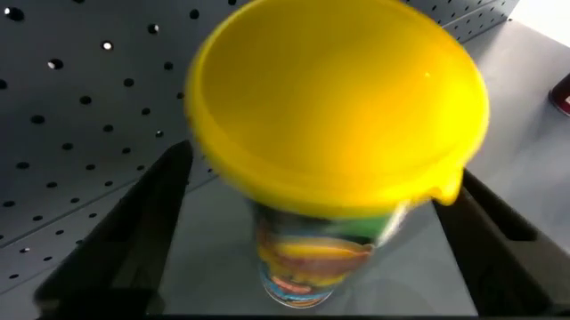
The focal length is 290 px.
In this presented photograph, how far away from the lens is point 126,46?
17.3 cm

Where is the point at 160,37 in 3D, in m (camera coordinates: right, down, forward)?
(-0.079, -0.080, 0.180)

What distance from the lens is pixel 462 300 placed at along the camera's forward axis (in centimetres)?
22.8

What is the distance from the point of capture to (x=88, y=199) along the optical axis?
24.1 centimetres

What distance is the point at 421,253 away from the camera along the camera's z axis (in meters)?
0.250

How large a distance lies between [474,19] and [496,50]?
0.055 m

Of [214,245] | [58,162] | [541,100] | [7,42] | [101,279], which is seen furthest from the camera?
[541,100]

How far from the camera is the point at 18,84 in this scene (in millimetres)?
156

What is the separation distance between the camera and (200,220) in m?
0.275

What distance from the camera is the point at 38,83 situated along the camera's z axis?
160 mm

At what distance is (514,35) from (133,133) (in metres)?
0.520

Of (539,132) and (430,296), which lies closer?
(430,296)

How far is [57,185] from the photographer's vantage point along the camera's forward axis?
21.6 centimetres

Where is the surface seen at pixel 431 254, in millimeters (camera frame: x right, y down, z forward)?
(124, 77, 249)

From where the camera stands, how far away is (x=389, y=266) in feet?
0.803

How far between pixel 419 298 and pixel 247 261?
0.143 meters

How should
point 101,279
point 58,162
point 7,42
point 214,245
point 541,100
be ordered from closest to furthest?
1. point 101,279
2. point 7,42
3. point 58,162
4. point 214,245
5. point 541,100

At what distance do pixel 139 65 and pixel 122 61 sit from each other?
1.0 cm

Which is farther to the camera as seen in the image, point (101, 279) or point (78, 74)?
point (78, 74)

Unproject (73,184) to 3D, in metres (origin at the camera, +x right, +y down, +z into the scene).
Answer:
(-0.166, 0.015, 0.223)

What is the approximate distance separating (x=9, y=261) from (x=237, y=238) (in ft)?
0.605

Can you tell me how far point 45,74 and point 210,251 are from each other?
0.175m

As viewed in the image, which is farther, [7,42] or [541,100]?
[541,100]
